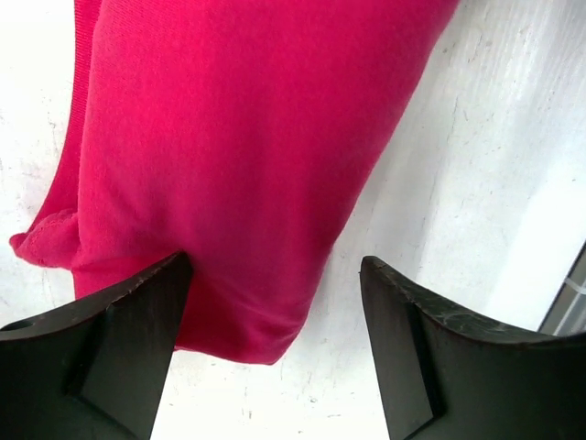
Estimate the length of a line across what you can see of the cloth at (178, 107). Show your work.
True size: about 11.9 cm
Edge pixels: (75, 58), (358, 194)
Size in the image = sqrt((358 - 75)^2 + (194 - 58)^2) = 314 px
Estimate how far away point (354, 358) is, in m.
0.224
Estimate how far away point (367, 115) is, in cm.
11.0
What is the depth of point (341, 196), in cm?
12.4
